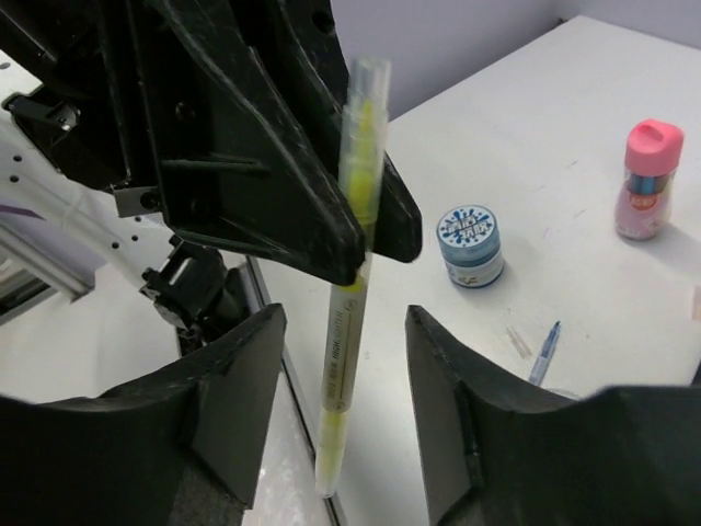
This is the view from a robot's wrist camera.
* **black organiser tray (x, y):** Not visible.
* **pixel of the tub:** (472,247)
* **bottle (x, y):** (645,181)
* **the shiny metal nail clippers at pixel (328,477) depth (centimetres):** Not in this picture.
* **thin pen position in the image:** (543,353)
